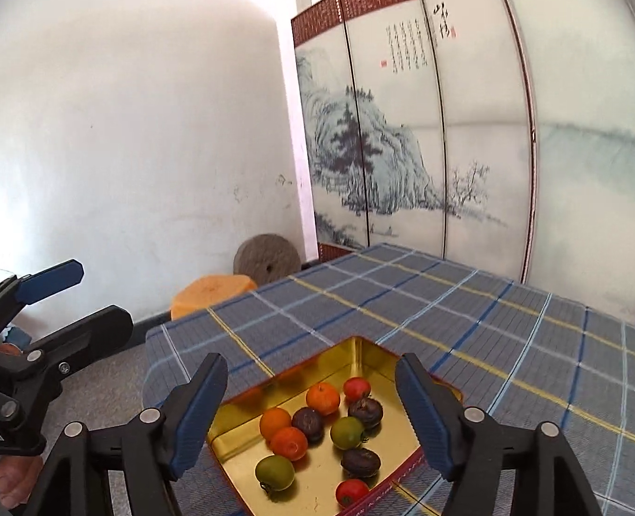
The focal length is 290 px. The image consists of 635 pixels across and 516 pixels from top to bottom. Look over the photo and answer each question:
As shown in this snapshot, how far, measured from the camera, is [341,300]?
1.884 ft

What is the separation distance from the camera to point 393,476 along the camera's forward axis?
180mm

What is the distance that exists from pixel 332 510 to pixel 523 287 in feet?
1.991

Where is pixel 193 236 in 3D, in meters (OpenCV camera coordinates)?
(-0.744, -0.136, 1.626)

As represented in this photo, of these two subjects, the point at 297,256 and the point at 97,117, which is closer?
the point at 97,117

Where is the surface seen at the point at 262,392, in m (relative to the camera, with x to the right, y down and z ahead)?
(-0.063, 0.154, 0.301)

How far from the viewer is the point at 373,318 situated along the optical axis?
496 mm

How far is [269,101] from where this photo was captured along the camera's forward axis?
170.0 cm

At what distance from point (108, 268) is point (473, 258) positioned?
185.8cm

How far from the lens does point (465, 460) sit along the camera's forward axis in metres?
0.053

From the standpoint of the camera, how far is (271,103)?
1717 mm

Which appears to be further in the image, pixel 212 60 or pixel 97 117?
pixel 212 60

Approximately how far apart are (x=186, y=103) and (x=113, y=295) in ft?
3.966

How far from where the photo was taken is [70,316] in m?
1.207

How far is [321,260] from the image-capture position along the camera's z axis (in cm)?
210.6

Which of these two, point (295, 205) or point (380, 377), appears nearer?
point (380, 377)

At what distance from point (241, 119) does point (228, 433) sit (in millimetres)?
1770
